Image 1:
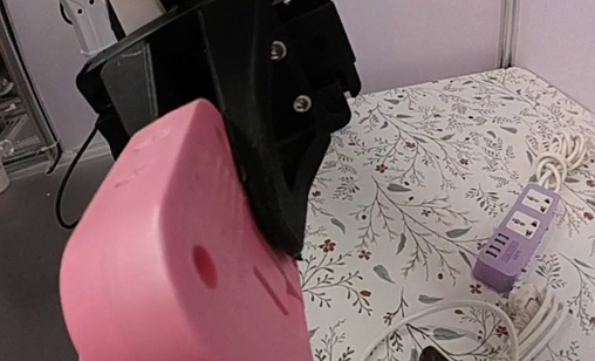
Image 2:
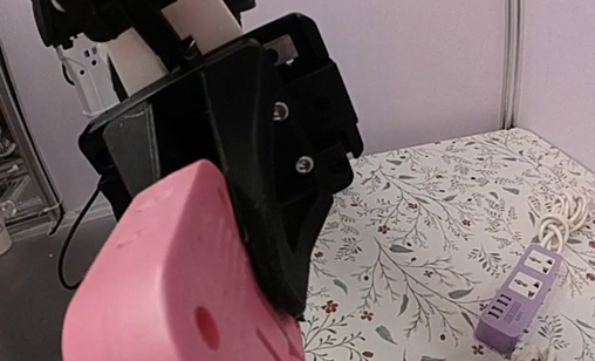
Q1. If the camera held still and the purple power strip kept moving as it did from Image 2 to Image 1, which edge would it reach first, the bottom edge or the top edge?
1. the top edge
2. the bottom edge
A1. 1

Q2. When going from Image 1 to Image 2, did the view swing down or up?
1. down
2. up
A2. 2

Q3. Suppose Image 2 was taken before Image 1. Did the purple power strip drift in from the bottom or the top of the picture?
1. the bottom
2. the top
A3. 1

